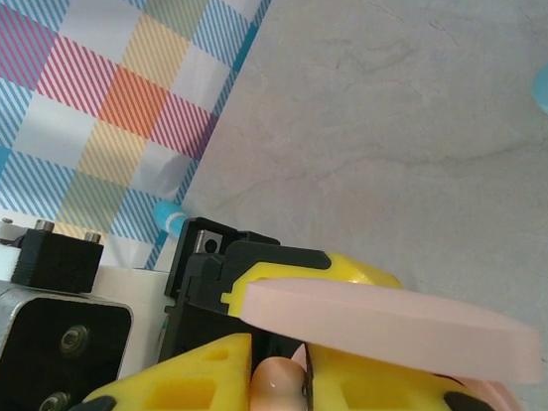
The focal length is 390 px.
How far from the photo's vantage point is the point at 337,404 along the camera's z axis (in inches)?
2.37

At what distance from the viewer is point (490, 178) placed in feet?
1.00

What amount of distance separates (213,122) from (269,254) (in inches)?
24.15

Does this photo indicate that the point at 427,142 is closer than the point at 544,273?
No

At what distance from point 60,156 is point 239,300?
0.56m

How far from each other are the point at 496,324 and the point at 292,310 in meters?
0.03

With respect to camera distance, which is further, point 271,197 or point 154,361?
point 271,197

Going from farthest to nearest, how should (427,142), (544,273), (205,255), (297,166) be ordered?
(297,166)
(427,142)
(544,273)
(205,255)

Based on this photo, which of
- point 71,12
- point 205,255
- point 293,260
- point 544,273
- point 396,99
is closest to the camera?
point 293,260

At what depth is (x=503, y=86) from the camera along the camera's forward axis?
1.045 feet

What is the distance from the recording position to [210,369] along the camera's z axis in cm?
7.2

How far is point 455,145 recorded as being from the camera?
1.099 feet

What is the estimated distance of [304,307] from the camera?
71 millimetres

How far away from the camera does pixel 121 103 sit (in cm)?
60.8

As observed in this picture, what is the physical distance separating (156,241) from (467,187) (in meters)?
0.55

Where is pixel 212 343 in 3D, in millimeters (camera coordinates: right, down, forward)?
(-13, 29, 83)

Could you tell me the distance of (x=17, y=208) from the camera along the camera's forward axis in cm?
56.9

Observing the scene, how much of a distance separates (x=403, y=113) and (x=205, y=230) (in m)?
0.29

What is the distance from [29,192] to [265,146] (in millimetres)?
358

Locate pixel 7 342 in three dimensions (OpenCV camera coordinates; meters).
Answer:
(-0.063, 0.032, 0.090)

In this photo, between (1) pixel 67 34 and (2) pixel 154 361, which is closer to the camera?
(2) pixel 154 361

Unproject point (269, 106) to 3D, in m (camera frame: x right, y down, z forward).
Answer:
(-0.006, -0.140, 0.554)

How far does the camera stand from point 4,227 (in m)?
0.12
